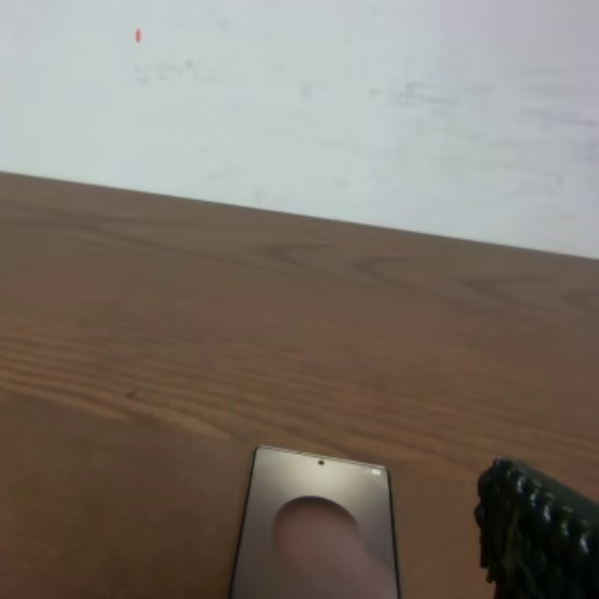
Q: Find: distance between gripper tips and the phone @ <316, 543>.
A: The gap is 0.190 m.
